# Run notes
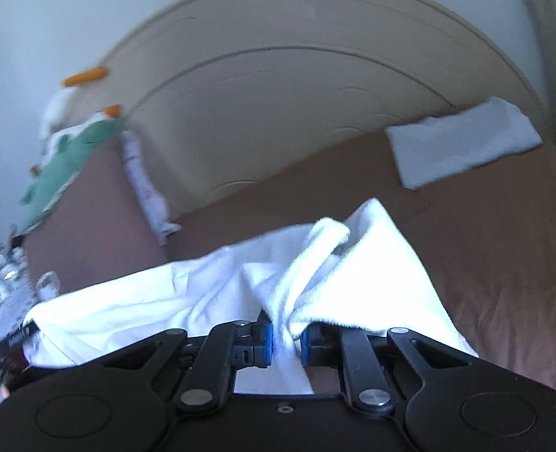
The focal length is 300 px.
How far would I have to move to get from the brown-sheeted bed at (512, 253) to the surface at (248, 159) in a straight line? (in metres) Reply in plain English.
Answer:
0.644 m or so.
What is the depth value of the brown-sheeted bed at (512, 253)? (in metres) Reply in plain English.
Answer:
It's roughly 0.270 m from the lens.
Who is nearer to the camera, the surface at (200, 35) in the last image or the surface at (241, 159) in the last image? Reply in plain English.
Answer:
That would be the surface at (200, 35) in the last image.
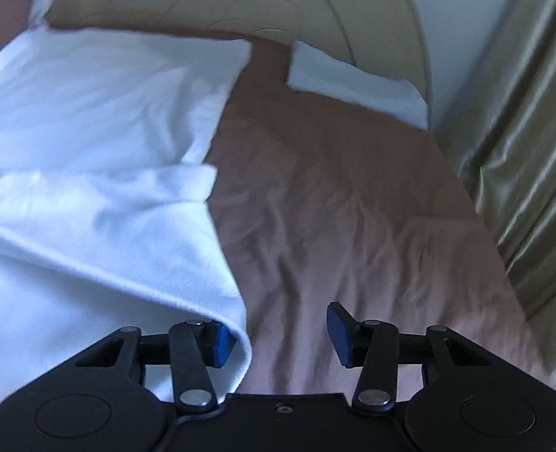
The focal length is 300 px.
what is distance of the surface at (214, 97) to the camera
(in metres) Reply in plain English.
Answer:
That's 0.331 m.
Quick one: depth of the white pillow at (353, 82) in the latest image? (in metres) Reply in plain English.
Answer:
Roughly 0.497 m.
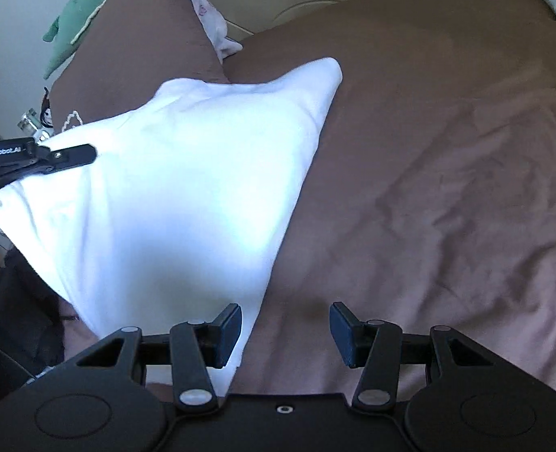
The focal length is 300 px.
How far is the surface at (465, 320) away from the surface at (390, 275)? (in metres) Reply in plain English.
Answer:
About 0.051 m apart.
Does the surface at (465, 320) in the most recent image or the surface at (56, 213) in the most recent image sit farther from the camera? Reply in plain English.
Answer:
I'd go with the surface at (56, 213) in the most recent image.
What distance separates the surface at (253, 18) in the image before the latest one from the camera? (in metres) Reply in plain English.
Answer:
Close to 0.591 m.
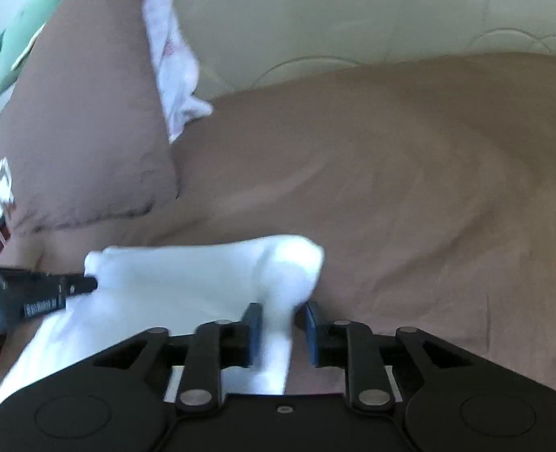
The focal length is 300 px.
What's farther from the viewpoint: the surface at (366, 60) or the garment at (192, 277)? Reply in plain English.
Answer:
The surface at (366, 60) sits farther back.
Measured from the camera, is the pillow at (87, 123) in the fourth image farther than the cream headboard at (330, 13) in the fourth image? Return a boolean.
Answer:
False
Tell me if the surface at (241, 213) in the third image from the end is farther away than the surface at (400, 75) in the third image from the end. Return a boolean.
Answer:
False
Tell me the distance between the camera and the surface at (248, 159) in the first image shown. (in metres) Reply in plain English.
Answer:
About 0.774 m.
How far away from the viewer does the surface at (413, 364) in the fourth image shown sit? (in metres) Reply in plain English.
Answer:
Its depth is about 0.066 m.
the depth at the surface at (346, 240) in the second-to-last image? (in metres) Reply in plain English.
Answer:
The camera is 0.185 m from the surface at (346, 240) in the second-to-last image.
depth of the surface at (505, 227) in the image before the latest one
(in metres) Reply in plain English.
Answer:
Roughly 0.133 m.
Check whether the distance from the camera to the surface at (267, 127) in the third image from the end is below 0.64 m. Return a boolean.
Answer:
True
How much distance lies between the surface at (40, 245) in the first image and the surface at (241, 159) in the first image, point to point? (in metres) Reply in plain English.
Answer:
~0.646 m
